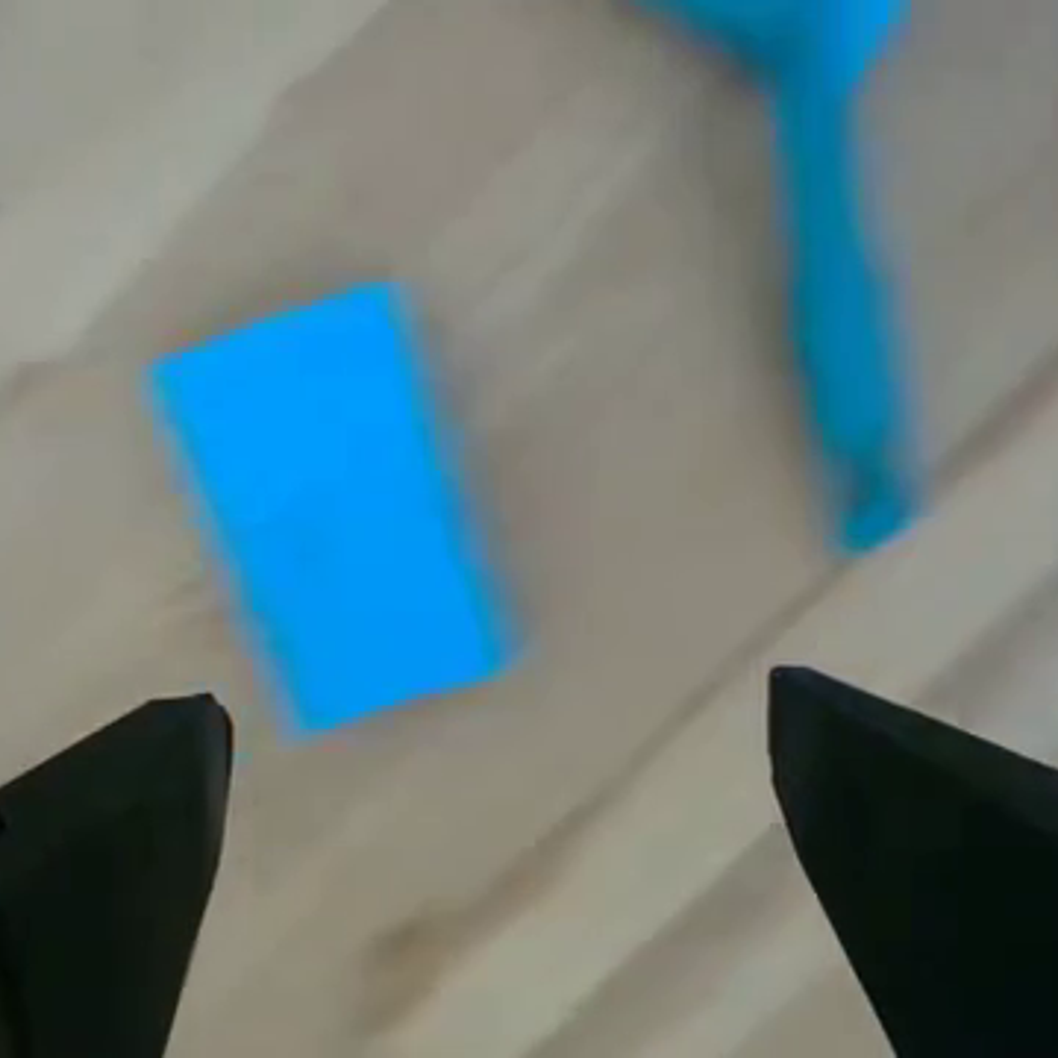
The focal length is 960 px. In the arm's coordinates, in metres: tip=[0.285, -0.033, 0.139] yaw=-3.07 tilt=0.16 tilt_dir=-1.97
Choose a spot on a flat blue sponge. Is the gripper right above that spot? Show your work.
Flat blue sponge: pixel (330, 506)
Spot straight below the gripper: (407, 508)
Error right in the picture ≈ -0.019 m
Error up in the picture ≈ 0.000 m
Picture right, in the arm's axes = (cos(yaw), sin(yaw)) = (cos(-3.07), sin(-3.07)) = (-0.997, -0.072)
Picture up, in the arm's axes = (-sin(yaw), cos(yaw)) = (0.072, -0.997)
Move = error right · picture right + error up · picture up = -0.019 · (-0.997, -0.072) + 0.000 · (0.072, -0.997) = (0.019, 0.001) m
New position = tip + move = (0.285, -0.033) + (0.019, 0.001) = (0.304, -0.032) m
Length of the move = √(0.019² + 0.001²) = 0.019 m
Lined up (within 0.02 m)? 0.019 < 0.02, so yes
